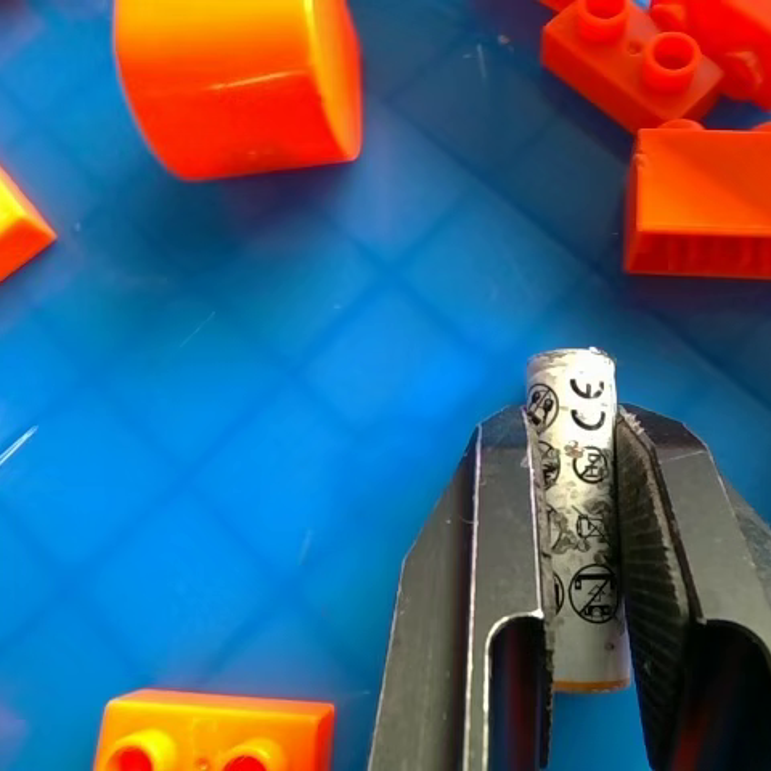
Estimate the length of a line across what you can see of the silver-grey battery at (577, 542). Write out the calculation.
True size ≈ 4.7 cm
Endpoints: (567, 349), (585, 687)
Size in pixels = sqrt((585 - 567)^2 + (687 - 349)^2) = 338 px
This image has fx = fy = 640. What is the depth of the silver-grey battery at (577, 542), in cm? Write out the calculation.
Depth = focal length * true size / size in pixels = 640 * 4.7 / 338 = 8.9 cm
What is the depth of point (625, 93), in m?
0.12
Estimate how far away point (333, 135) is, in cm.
11.1
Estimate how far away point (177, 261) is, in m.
0.12
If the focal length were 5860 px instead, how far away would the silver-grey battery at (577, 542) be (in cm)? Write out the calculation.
Depth = focal length * true size / size in pixels = 5860 * 4.7 / 338 = 81.5 cm
